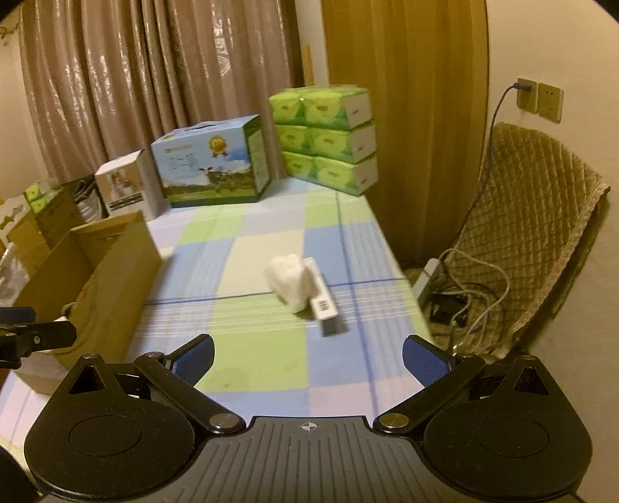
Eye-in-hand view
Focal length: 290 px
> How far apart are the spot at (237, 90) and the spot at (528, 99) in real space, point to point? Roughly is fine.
1.31 meters.
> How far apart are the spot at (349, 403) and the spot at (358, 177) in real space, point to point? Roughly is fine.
0.51 meters.
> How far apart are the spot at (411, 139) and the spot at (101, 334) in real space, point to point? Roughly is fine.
0.84 meters.
